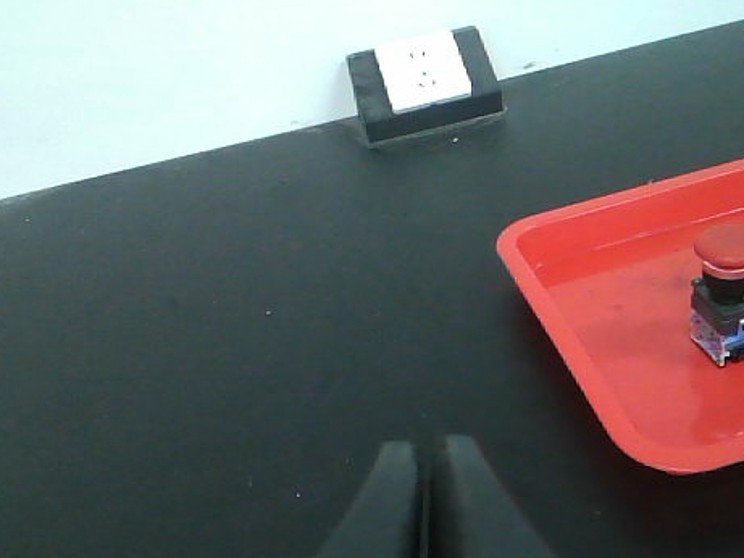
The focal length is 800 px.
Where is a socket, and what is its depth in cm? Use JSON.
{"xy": [418, 86], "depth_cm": 82.2}
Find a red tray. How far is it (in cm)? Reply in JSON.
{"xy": [604, 268], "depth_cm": 56.6}
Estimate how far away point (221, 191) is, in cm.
78.9
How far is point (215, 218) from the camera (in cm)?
74.1
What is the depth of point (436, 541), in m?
0.11
